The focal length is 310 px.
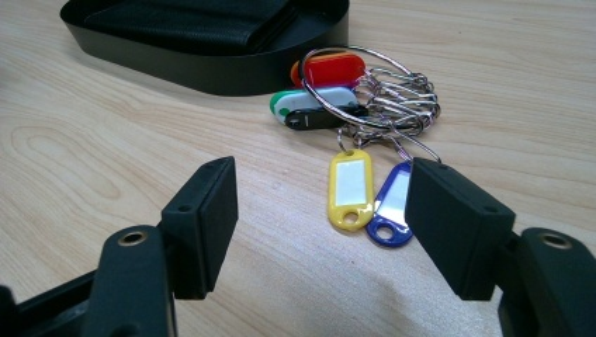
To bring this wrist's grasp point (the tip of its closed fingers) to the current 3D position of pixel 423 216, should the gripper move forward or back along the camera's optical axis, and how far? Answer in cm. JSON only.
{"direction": "back", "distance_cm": 2.2}

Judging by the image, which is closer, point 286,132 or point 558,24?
point 286,132

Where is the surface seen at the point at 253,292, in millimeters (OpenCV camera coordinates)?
(-18, 50, 122)

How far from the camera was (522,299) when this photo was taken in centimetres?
6.3

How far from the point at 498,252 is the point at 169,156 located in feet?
0.55

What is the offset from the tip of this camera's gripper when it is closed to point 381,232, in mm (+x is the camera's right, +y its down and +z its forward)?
(28, 22, 21)

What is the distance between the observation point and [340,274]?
12.4cm

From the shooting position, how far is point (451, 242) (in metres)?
0.08

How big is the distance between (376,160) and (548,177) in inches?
3.23

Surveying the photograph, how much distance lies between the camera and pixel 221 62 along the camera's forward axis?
0.20 meters

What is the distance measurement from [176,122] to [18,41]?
261 mm

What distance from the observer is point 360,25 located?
27.6 cm

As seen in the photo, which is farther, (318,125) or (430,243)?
(318,125)

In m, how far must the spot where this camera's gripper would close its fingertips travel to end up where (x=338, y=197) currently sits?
0.03

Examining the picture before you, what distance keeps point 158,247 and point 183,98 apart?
0.18 metres

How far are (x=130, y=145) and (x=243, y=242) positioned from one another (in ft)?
0.35

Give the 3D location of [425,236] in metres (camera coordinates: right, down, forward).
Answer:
(0.038, 0.020, 0.090)

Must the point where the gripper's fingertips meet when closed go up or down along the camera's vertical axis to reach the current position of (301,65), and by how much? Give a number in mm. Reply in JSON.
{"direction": "up", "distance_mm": 69}

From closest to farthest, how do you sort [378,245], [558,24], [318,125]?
[378,245], [318,125], [558,24]

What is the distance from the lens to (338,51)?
0.690ft

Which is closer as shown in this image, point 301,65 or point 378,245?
point 378,245

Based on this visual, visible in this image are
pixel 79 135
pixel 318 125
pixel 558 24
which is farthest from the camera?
pixel 558 24

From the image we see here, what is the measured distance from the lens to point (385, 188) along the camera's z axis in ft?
0.47

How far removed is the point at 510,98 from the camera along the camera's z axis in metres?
0.19

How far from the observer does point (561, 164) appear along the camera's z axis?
0.496 ft

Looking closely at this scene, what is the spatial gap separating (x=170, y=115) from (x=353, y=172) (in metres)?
0.13

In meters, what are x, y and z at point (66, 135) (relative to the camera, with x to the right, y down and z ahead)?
(-0.155, -0.022, 0.204)
